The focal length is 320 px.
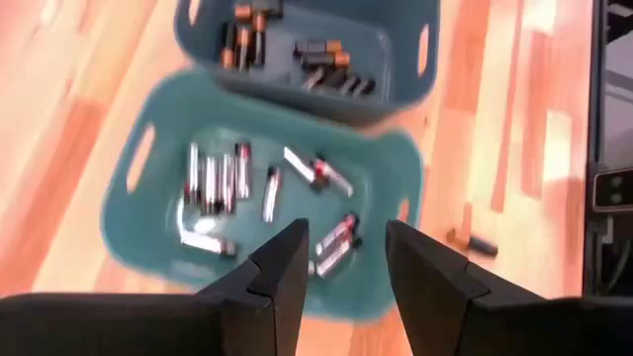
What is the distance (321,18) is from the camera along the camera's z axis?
0.335 meters

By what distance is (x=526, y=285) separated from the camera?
1.047 ft

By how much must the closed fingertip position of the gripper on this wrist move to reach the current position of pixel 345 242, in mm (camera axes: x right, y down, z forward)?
(13, 36, 174)

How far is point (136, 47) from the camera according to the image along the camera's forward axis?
0.988 ft

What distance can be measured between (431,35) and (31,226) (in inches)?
14.52

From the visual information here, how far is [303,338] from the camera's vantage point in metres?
0.275

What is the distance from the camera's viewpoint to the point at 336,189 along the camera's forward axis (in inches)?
11.84

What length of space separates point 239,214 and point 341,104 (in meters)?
0.129

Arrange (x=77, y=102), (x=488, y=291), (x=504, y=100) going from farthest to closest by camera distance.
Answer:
(x=504, y=100) → (x=77, y=102) → (x=488, y=291)

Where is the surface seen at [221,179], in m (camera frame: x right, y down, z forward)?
(-0.086, -0.001, 0.279)

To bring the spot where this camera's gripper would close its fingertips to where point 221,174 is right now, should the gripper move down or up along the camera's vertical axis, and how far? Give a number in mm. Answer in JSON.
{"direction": "up", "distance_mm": 25}

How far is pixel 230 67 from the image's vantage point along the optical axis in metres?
0.299

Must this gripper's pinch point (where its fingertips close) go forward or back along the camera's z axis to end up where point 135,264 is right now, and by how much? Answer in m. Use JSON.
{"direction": "forward", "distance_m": 0.089}

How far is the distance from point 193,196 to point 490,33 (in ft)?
1.232

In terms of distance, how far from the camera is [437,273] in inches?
2.68

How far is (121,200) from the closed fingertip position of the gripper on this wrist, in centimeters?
17.3

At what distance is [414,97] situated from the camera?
26.1 cm

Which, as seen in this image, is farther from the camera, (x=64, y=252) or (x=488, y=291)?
(x=64, y=252)

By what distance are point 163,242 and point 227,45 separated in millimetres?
187

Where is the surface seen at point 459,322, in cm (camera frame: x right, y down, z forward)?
(2.7, 2.7, 6.0)

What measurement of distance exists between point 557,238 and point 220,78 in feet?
1.200

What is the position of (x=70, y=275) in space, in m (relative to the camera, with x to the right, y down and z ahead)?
(-0.200, 0.076, 0.255)

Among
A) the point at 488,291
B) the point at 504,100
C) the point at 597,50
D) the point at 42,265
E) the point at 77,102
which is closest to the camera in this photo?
the point at 488,291

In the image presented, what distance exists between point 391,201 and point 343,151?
6.2cm

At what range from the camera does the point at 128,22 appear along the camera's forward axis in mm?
305

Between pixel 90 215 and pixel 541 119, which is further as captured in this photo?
pixel 541 119

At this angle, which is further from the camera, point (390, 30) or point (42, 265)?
point (390, 30)
